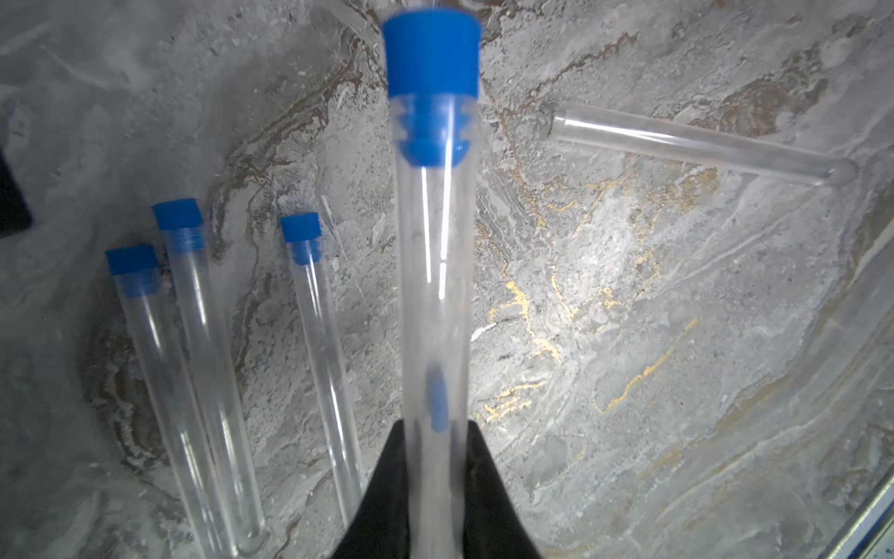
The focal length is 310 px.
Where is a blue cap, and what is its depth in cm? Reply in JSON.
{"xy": [178, 214], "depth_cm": 13.2}
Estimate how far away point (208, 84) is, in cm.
14.0
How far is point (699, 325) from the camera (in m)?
0.164
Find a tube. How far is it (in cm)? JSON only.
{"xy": [585, 125], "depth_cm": 15.0}
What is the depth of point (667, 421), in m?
0.168
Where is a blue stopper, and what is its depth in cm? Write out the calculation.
Location: (132, 262)
Edges: (130, 247), (139, 296)
Apparent size = √((139 − 130)² + (296 − 247)²) = 50 px
Actual size ≈ 2.2 cm
Depth = focal length × actual size ÷ apparent size = 310 × 2.2 ÷ 50 = 13.6 cm
